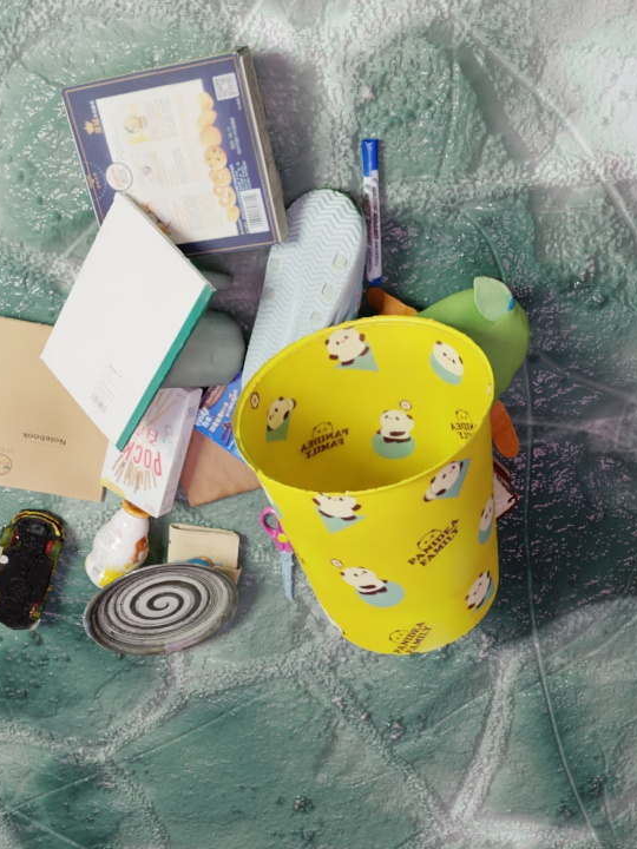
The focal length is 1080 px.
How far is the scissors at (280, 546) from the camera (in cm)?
125.6
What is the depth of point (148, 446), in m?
1.156
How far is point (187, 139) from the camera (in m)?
1.008
